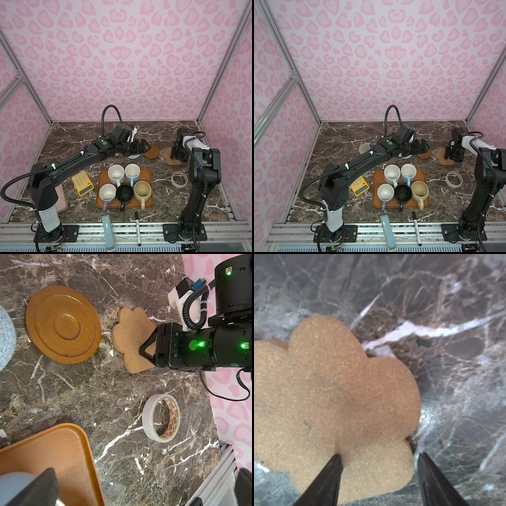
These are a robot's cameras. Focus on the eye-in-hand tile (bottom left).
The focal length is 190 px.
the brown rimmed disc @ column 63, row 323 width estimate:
11 centimetres.
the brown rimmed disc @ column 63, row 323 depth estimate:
28 centimetres.
